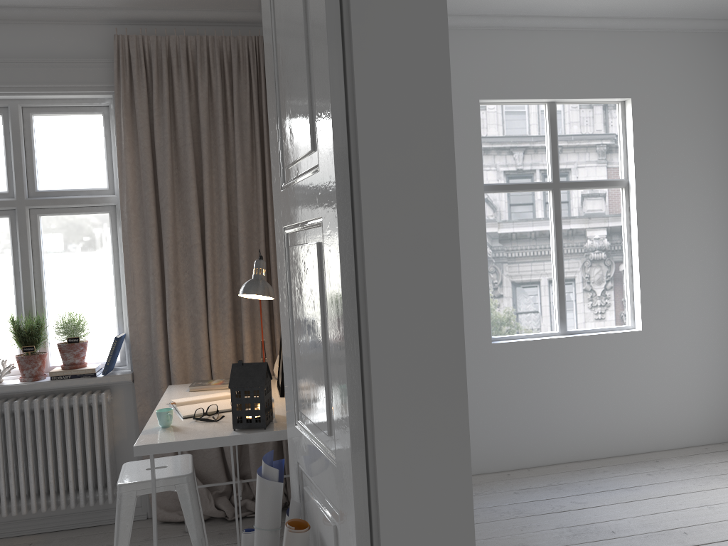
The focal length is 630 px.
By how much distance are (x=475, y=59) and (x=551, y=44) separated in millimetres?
517

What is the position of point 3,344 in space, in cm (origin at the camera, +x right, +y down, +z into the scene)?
(-199, 41, 348)

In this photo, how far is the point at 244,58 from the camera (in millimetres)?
3506

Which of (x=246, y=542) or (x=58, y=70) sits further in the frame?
(x=58, y=70)

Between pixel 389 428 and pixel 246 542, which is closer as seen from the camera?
pixel 389 428

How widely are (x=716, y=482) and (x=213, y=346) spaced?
291cm

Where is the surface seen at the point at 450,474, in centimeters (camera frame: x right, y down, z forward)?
(20, 47, 146)

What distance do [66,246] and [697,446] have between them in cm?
414

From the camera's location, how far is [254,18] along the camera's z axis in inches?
139

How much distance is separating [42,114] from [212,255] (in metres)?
1.23

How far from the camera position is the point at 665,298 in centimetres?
413

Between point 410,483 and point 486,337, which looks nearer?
point 410,483

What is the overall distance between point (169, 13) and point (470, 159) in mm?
1907

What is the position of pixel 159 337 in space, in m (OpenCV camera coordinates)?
(-1.10, 0.36, 3.38)

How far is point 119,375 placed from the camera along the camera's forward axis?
3404 mm

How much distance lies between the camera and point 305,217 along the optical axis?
166 cm

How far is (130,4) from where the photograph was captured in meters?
3.35

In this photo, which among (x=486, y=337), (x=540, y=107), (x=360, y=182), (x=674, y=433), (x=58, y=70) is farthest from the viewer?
(x=540, y=107)

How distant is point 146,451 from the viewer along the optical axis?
7.20ft

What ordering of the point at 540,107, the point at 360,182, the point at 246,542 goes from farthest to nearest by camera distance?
the point at 540,107 > the point at 246,542 > the point at 360,182

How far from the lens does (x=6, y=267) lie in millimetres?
3477

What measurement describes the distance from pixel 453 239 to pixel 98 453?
2697mm

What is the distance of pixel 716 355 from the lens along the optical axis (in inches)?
166
